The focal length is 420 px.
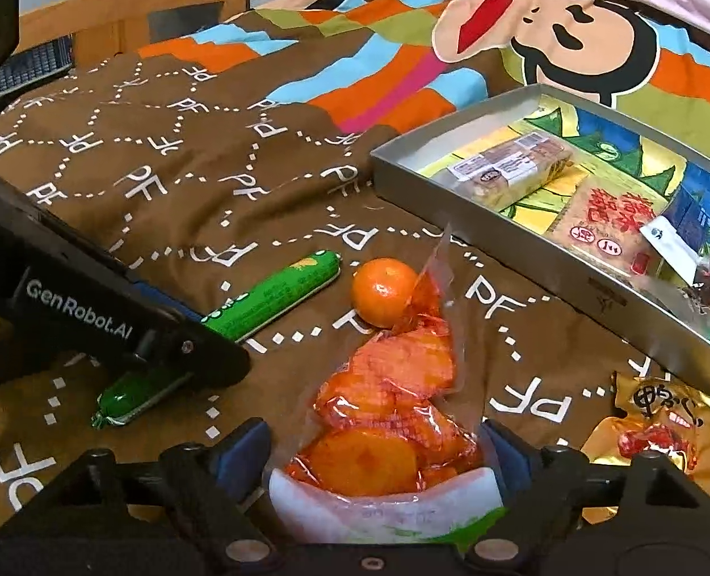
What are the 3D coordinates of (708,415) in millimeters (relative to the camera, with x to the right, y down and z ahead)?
(162, 55, 138)

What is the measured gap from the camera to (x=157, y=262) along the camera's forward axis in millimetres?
209

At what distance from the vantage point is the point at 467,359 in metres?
0.177

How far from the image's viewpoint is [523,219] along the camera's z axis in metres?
0.278

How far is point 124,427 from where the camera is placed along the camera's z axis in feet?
0.468

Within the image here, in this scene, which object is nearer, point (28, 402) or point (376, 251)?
point (28, 402)

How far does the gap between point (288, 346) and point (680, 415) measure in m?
0.177

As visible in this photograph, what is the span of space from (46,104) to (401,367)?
38.5 cm

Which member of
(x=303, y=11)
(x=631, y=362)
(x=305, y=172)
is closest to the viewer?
(x=631, y=362)

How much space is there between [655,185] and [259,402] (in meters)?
0.373

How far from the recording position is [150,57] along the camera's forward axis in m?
0.403

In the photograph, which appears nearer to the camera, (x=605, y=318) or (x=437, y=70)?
(x=605, y=318)

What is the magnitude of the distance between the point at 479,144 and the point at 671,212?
182 millimetres

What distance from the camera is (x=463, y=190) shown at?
0.834 ft

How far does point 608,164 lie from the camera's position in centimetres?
33.2

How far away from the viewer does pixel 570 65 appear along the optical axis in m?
0.406

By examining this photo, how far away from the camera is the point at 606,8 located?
1.391 feet

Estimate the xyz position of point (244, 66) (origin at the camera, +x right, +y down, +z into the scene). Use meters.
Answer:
(-0.121, -0.244, 0.407)

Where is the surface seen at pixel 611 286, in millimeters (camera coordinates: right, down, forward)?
(130, -4, 188)

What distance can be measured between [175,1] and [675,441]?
2.483 ft

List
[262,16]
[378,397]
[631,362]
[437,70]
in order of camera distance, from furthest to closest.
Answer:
1. [262,16]
2. [437,70]
3. [631,362]
4. [378,397]

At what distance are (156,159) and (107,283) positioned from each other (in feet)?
0.751

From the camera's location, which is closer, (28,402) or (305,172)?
(28,402)
